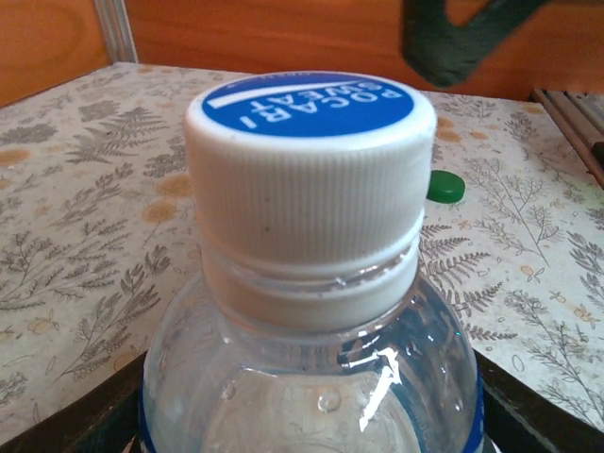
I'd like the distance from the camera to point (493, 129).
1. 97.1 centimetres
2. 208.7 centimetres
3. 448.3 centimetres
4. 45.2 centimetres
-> 4. 45.2 centimetres
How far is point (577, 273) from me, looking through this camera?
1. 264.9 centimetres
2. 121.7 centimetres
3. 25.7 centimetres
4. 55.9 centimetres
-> 3. 25.7 centimetres
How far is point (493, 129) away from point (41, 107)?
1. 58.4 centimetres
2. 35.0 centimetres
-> 1. 58.4 centimetres
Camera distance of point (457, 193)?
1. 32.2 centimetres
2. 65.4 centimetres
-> 1. 32.2 centimetres
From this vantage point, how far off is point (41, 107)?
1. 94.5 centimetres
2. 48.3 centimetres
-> 2. 48.3 centimetres
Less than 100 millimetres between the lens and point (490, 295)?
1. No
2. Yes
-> 1. No
